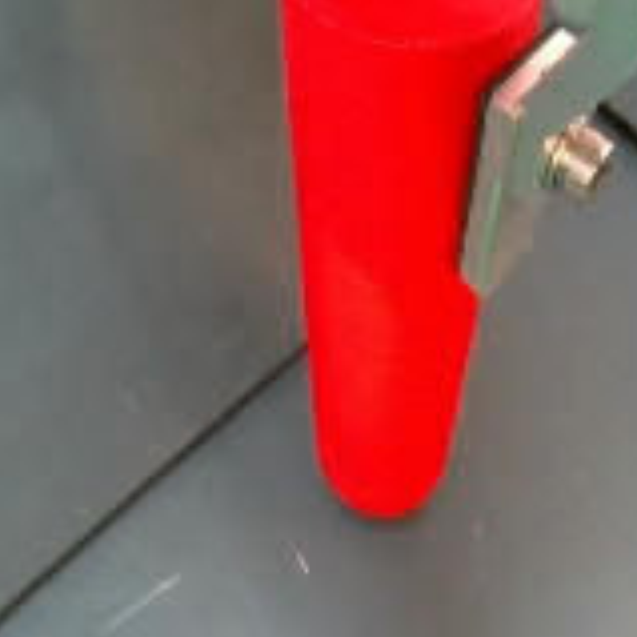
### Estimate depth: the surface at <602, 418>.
Approximately 25.1 centimeters.

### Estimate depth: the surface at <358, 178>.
Approximately 12.7 centimeters.

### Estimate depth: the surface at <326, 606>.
Approximately 22.7 centimeters.

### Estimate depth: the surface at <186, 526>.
Approximately 24.2 centimeters.

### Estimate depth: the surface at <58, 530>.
Approximately 23.0 centimeters.

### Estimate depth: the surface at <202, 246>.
Approximately 24.2 centimeters.

